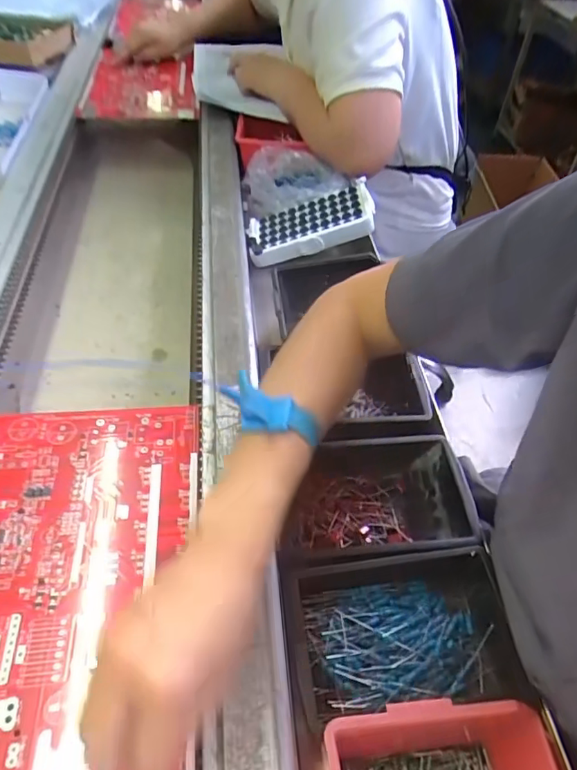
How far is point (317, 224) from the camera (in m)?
0.657
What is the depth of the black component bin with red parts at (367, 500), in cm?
41.7
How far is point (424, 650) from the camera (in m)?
0.328
